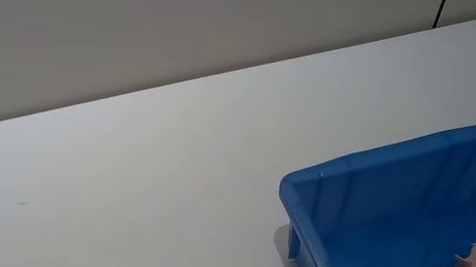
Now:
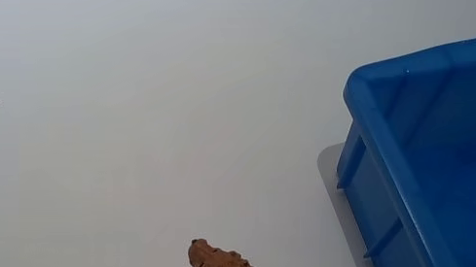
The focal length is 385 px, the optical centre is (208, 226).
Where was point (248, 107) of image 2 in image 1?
[220, 197]
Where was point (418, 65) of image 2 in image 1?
[329, 171]
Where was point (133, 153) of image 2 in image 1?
[131, 237]
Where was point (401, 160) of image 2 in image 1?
[316, 240]
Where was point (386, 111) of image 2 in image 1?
[315, 201]
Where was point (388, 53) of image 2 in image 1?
[327, 151]
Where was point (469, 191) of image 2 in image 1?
[389, 256]
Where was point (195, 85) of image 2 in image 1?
[178, 182]
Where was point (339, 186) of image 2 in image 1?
[290, 257]
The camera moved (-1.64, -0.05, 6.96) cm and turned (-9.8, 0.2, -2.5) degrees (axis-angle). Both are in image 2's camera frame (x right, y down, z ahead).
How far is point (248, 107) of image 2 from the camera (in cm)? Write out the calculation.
In image 1: (220, 197)
Lens distortion: small
With the camera's turn undone = (220, 197) rotated by (9.8, -0.2, 2.5) degrees = (222, 130)
Disparity in x = 222 - 248 = -26 px
Pixels from centre = 222 - 208 = 14 px
Depth = (focal length × move right - pixels from centre × move ahead) / disparity = (385 × (-1.64) - 14 × 6.96) / (-26) = (-631.4 - 97.44) / (-26) = -728.84 / (-26) = 28.0 cm
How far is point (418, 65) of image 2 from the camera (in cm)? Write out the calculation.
In image 1: (329, 171)
Lens distortion: small
With the camera's turn undone = (329, 171) rotated by (9.8, -0.2, 2.5) degrees = (336, 107)
Disparity in x = 336 - 418 = -82 px
Pixels from centre = 336 - 208 = 128 px
Depth = (focal length × move right - pixels from centre × move ahead) / disparity = (385 × (-1.64) - 128 × 6.96) / (-82) = (-631.4 - 890.88) / (-82) = -1522.28 / (-82) = 18.6 cm
